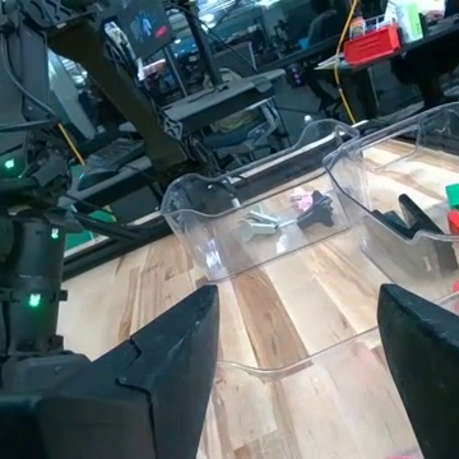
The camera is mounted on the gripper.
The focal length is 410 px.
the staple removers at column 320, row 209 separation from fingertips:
39.6 centimetres
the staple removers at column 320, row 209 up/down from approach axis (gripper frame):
down 9.5 centimetres
